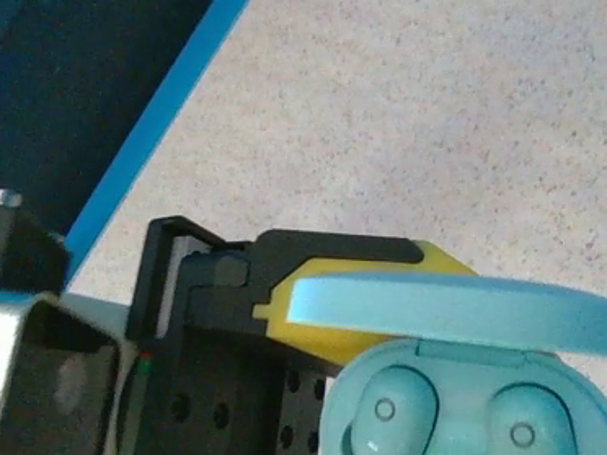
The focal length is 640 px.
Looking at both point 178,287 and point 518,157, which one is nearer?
point 178,287

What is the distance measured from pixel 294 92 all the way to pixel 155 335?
0.484 m

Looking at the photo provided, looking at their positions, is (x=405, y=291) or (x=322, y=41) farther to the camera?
(x=322, y=41)

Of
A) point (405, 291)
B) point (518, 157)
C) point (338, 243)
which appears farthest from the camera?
point (518, 157)

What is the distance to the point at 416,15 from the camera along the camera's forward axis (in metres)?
0.570

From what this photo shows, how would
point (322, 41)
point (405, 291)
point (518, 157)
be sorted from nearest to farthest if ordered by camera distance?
point (405, 291) → point (518, 157) → point (322, 41)

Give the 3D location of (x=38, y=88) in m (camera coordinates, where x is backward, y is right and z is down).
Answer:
(-0.680, -0.280, -0.146)

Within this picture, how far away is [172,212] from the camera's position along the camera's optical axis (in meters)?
0.651

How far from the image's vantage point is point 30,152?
69.8cm

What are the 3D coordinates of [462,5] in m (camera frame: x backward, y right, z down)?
(-0.547, 0.133, -0.186)

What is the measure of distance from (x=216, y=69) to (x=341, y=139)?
0.697 feet

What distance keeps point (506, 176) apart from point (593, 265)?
3.60 inches

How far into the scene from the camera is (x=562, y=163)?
17.34 inches

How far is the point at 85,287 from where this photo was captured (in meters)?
0.681

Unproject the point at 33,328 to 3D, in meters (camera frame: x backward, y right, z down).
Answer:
(-0.101, -0.043, 0.016)

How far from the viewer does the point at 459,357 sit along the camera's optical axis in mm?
126

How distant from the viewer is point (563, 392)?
118 millimetres

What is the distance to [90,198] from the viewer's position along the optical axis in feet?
2.493

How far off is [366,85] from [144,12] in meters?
0.303

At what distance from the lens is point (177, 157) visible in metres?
0.682

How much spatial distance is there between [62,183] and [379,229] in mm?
412

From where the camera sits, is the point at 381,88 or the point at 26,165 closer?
the point at 381,88

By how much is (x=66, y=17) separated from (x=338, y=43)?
0.289 metres
